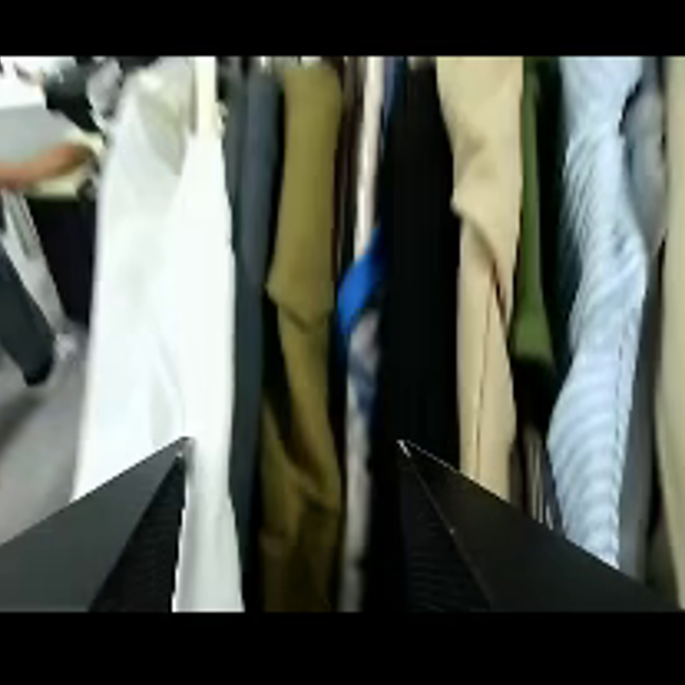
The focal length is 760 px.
Prompt: How far does the spot at pixel (24, 349) lie from the point of view of this shot? No need to be exact.
Response: 8 feet

Prompt: closest to cam between the spot at pixel (41, 127) and the spot at pixel (14, 435)?
Response: the spot at pixel (14, 435)

Prompt: Depth reading at the spot at pixel (14, 286)? No need to be exact.
Response: 8 feet

Prompt: The spot at pixel (1, 438) or the spot at pixel (38, 127), which one's closer?
Response: the spot at pixel (1, 438)

